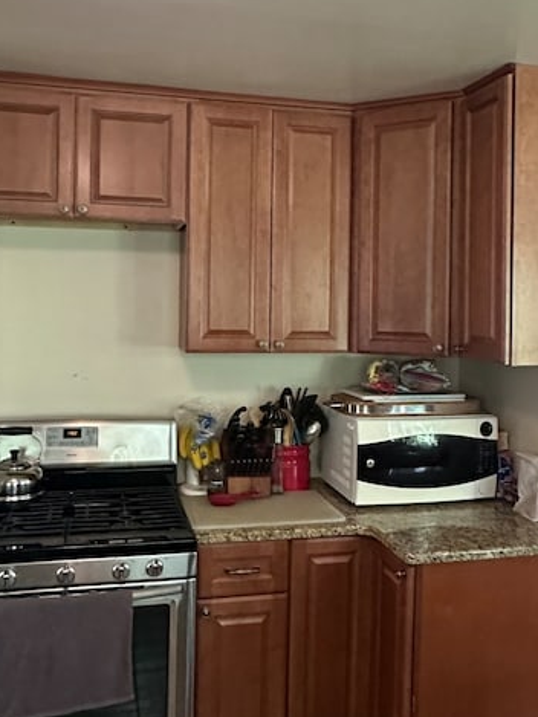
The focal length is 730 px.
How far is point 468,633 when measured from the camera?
2216mm

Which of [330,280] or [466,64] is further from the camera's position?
[330,280]

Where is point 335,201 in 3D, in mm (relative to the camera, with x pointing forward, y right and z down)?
(2680, 246, -585)

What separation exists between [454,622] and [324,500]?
2.15 ft

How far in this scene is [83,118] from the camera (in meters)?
2.45

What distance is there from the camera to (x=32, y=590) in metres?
2.12

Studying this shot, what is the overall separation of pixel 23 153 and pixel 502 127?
5.08 feet

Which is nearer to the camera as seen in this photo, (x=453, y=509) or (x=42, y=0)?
(x=42, y=0)

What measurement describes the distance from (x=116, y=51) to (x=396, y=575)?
5.86 ft

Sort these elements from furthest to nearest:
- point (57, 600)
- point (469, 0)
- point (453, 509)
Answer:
point (453, 509)
point (57, 600)
point (469, 0)

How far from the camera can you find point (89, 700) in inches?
83.6

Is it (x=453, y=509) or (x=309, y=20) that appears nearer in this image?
(x=309, y=20)

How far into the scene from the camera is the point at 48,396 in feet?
9.25

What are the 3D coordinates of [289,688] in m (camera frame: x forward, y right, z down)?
(2.42, 0.07, 1.05)

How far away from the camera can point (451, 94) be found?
8.14 feet

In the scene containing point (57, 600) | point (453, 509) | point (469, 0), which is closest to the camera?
point (469, 0)

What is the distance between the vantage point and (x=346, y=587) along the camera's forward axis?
2430 millimetres

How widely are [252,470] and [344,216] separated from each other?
1.00m

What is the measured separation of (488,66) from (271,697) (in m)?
2.10

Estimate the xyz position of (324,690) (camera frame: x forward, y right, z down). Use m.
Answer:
(2.44, 0.18, 1.07)

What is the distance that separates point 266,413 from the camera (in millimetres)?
2929

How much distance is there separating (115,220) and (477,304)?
1268 millimetres

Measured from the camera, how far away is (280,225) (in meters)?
2.64
